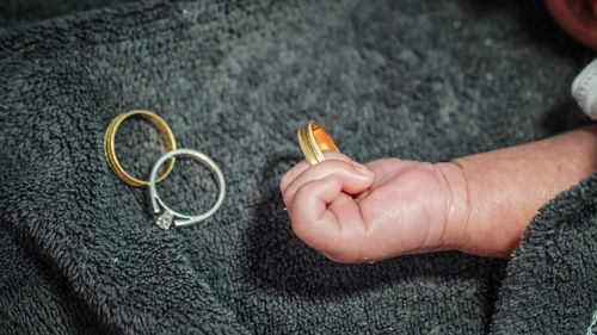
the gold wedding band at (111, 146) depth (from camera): 0.22 m
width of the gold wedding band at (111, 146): 0.02 m
